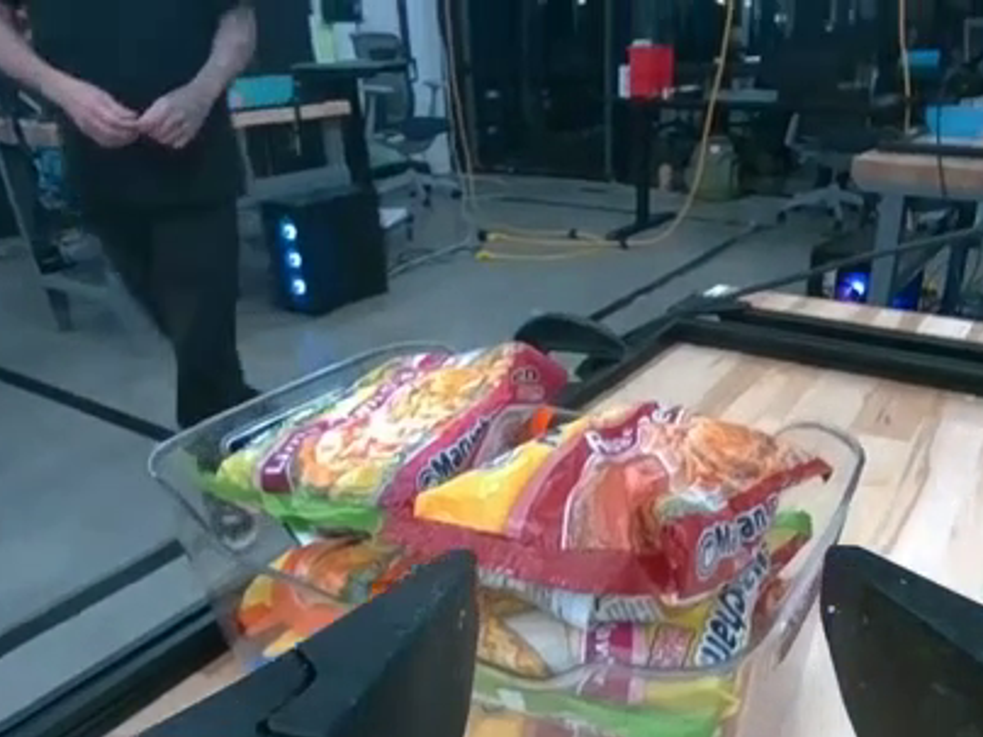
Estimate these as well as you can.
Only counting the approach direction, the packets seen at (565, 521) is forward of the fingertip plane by 12.8 cm.
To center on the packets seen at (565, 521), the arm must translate left.
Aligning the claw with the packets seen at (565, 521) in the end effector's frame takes 1.9 cm to the left and 5.2 cm down.
